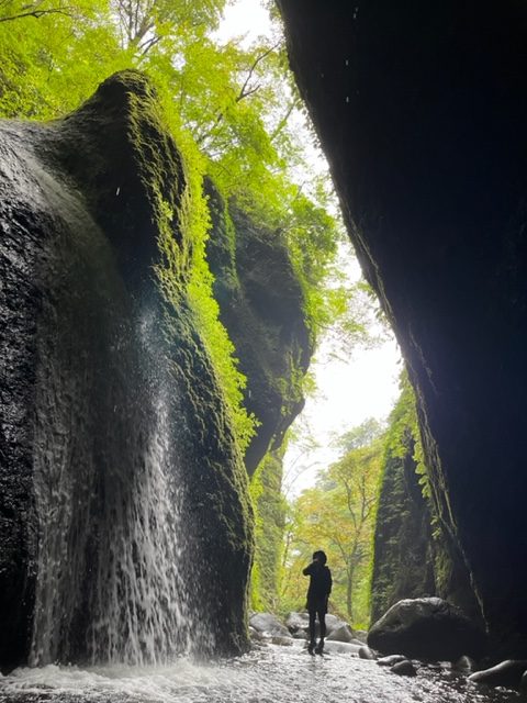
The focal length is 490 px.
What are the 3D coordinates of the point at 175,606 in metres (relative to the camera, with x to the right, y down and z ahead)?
(-1.04, 3.01, 5.79)

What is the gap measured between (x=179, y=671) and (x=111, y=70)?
501 inches

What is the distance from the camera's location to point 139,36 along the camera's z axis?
16.6m

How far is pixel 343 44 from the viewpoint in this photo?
6188 mm

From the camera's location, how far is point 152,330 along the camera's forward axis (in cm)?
703

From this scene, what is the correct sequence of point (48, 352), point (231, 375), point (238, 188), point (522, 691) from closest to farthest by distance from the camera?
point (48, 352) → point (522, 691) → point (231, 375) → point (238, 188)

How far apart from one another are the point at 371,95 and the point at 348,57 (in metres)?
0.60

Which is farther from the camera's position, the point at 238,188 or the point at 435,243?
the point at 238,188

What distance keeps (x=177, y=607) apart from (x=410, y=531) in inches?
391

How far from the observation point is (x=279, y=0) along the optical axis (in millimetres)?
7145

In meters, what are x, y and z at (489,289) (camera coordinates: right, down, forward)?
(2.63, -0.72, 5.74)

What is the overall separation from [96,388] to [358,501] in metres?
21.7

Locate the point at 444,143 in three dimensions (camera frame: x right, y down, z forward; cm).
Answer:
(205, -237, 559)

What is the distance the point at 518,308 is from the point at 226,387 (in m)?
5.80

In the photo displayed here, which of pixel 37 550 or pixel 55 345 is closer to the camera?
pixel 37 550

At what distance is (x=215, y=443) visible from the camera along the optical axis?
7574 mm

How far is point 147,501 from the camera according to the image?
18.8 feet

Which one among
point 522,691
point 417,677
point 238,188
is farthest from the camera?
point 238,188

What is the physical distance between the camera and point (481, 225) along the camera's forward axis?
18.4 ft

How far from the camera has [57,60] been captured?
479 inches

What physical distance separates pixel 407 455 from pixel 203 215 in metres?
8.97

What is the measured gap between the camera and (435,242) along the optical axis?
6.18 m

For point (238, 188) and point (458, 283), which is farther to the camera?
point (238, 188)
